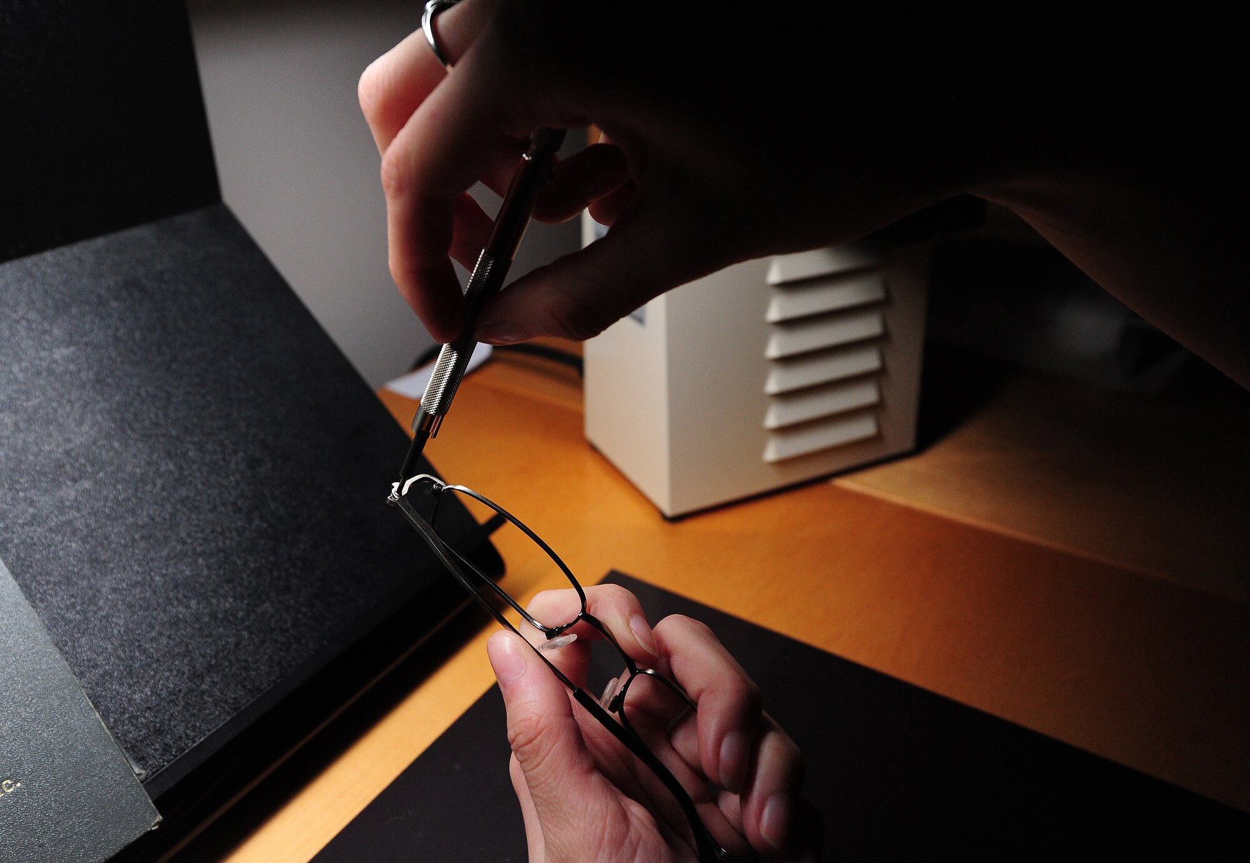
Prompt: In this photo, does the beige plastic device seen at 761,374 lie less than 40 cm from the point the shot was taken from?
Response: No.

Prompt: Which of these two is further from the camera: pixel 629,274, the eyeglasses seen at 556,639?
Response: The eyeglasses seen at 556,639.

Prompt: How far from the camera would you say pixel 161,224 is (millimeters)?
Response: Approximately 472 mm.

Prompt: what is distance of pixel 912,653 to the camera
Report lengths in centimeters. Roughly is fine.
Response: Approximately 44 cm.

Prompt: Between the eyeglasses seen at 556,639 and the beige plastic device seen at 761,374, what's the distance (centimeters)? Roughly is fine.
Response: Approximately 21 cm.

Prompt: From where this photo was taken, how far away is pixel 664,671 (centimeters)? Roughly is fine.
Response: Approximately 35 cm.

